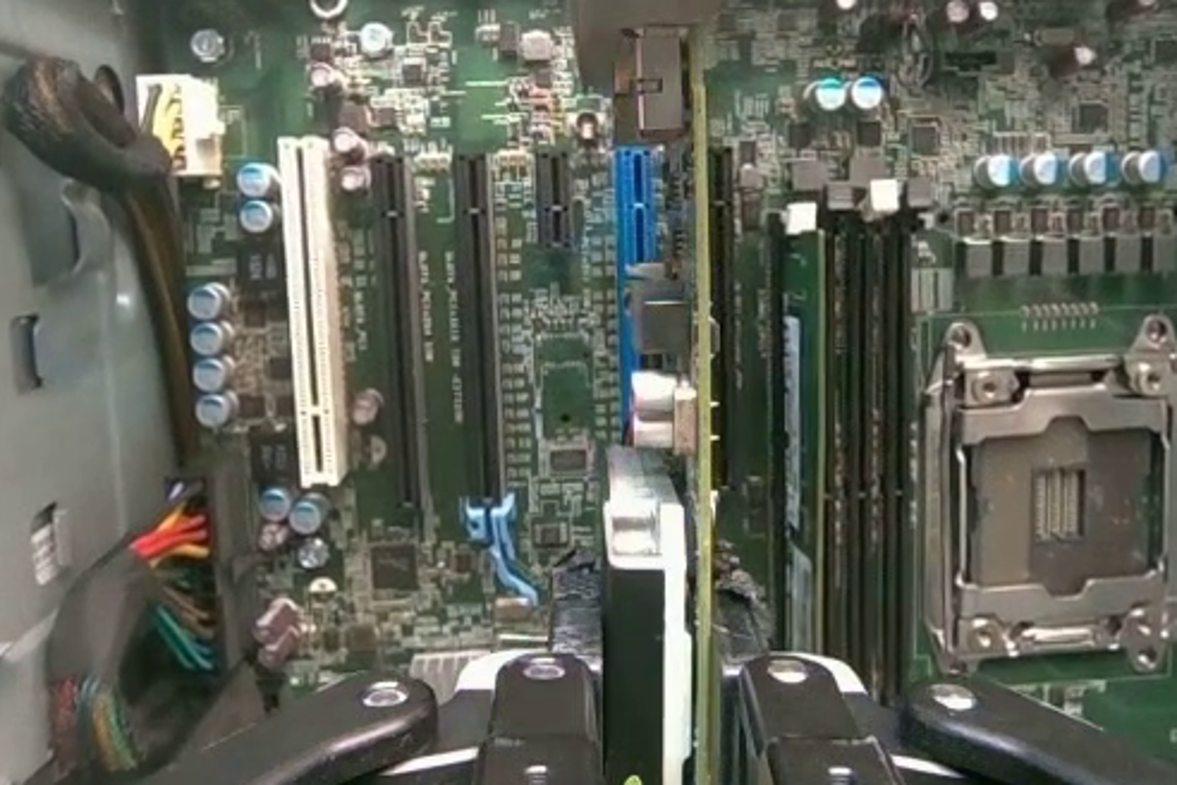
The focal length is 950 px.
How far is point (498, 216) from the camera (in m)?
0.24
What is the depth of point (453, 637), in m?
0.25
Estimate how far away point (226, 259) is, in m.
0.24
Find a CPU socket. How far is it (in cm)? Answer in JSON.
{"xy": [1053, 465], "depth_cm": 25.7}
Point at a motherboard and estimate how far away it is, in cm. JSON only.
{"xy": [1032, 207], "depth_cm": 25.1}
